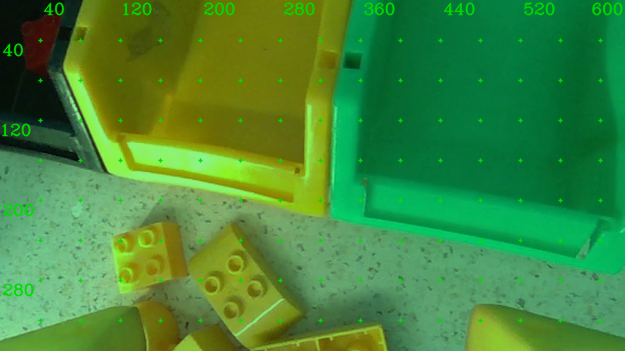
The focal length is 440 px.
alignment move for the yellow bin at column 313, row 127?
0.2 in right and 0.3 in up

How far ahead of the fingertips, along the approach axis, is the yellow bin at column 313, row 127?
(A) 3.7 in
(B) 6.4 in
A

